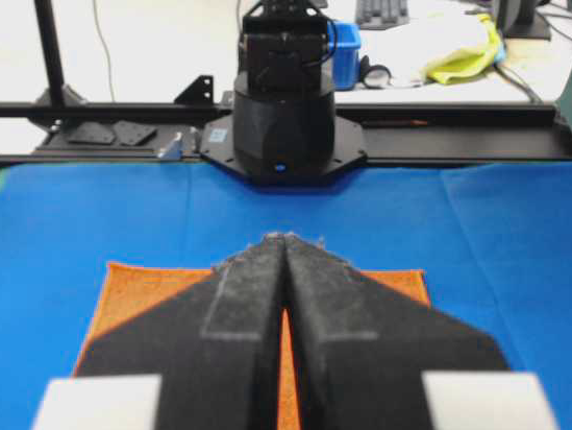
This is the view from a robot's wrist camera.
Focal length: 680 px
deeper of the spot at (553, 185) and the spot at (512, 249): the spot at (553, 185)
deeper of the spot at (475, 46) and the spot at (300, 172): the spot at (475, 46)
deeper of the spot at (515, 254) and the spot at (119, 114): the spot at (119, 114)
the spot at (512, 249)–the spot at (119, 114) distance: 54 centimeters
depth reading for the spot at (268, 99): 72 centimeters
